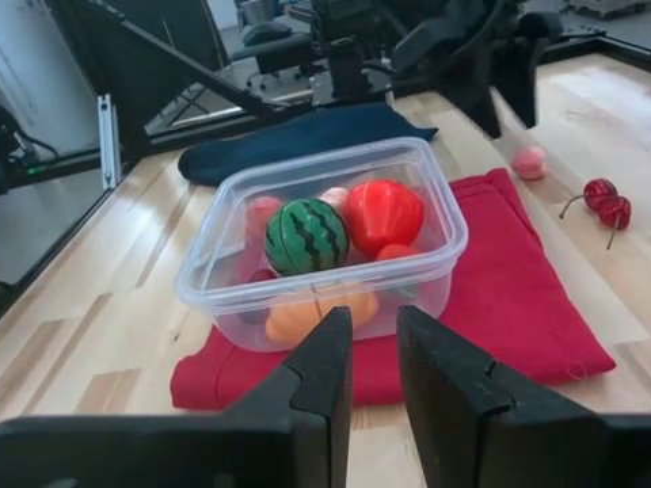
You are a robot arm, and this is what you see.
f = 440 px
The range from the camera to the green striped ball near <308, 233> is 30 centimeters.
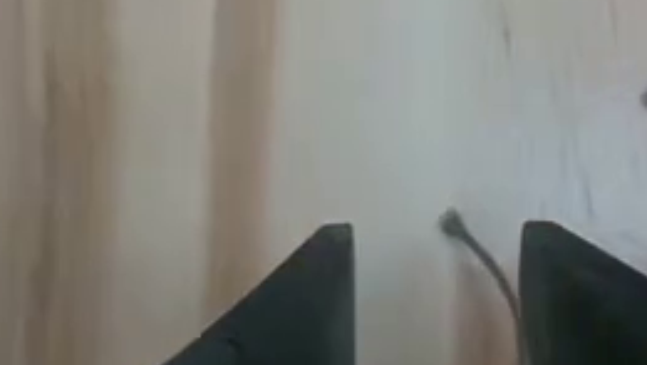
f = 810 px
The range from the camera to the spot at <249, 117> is 14 centimeters.
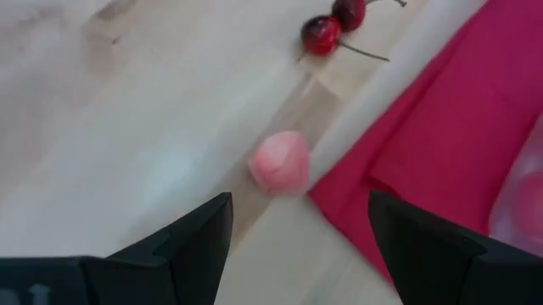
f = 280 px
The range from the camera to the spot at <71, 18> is 14 centimeters.
